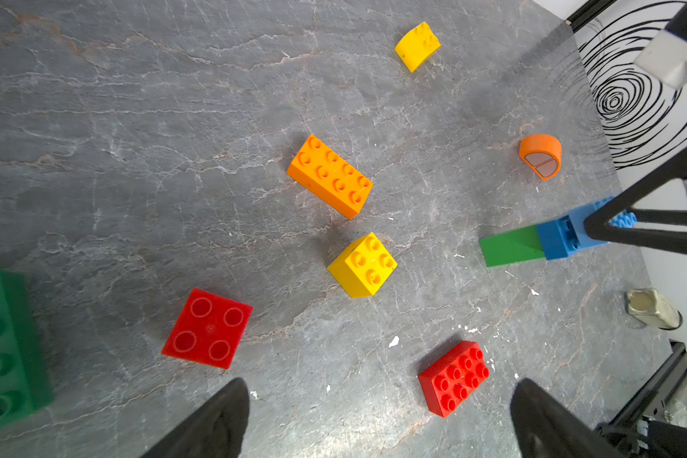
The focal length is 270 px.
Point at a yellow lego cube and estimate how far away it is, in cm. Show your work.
Pixel: (364, 264)
Edge pixels: (347, 247), (380, 286)
Apparent size = sqrt((380 - 347)**2 + (286 - 247)**2) = 51 px
True size ~ 3.5 cm
Depth = focal length * true size / apparent size = 270 * 3.5 / 51 = 18.5 cm
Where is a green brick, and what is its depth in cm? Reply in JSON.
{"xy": [512, 247], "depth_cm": 28.5}
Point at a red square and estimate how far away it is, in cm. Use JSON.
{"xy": [206, 334], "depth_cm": 14.0}
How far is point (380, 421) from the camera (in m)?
0.215
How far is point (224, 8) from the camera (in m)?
0.223
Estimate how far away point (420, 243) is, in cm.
27.4
